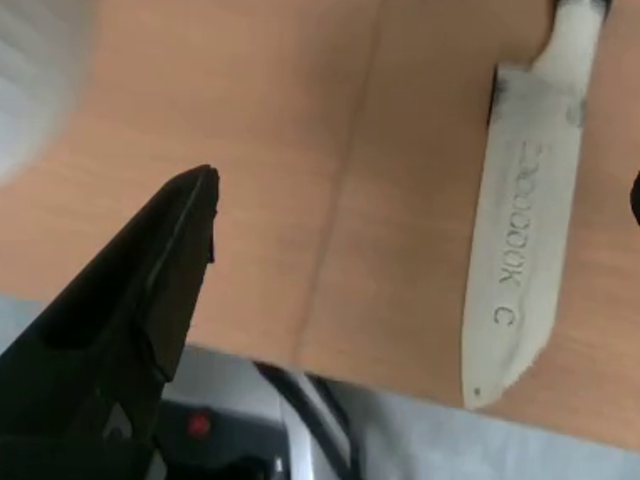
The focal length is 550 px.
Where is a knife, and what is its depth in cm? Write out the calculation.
Pixel: (536, 217)
Edges: (488, 142), (577, 158)
Size in pixels = √((577 - 488)² + (158 - 142)²) = 90 px
True size ≈ 4.5 cm
Distance = focal length × true size / size in pixels = 550 × 4.5 / 90 = 27.5 cm
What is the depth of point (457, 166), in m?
0.28
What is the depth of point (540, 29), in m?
0.30
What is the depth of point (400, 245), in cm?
27.8
